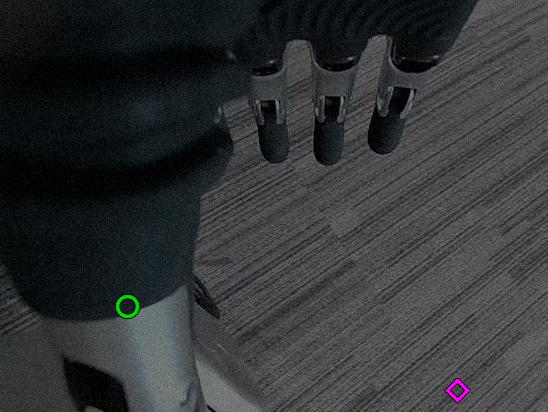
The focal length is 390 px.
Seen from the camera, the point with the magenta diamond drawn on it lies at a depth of 21.9 in.
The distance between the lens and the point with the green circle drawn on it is 2.6 in.
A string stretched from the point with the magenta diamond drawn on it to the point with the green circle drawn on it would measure 25.1 in.
